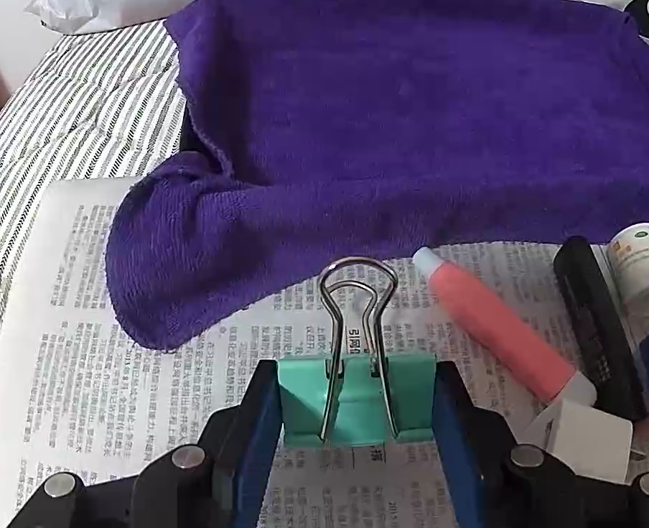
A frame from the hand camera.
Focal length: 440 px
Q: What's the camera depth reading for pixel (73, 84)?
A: 0.26 metres.
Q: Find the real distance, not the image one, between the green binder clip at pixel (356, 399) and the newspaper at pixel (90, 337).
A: 0.11 metres.
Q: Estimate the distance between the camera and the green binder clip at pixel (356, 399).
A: 0.11 metres.
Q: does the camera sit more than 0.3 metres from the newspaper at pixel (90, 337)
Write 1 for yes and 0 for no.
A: 0
